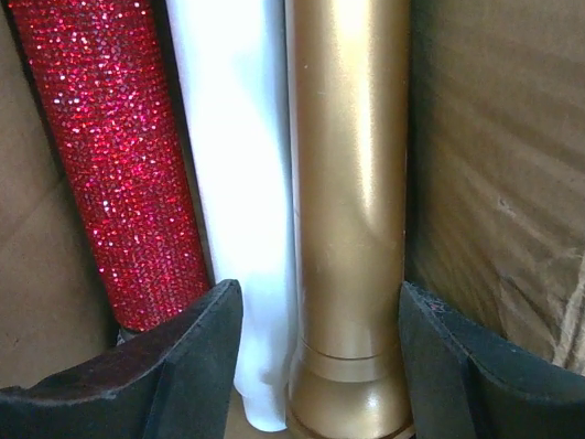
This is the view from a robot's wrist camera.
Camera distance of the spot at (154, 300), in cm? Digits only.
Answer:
16.7
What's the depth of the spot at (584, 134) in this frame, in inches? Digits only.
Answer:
3.2
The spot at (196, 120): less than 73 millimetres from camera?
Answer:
No.
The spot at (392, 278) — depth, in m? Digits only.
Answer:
0.136
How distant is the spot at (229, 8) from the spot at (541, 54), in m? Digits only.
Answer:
0.073
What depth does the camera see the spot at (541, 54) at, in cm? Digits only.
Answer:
8.7
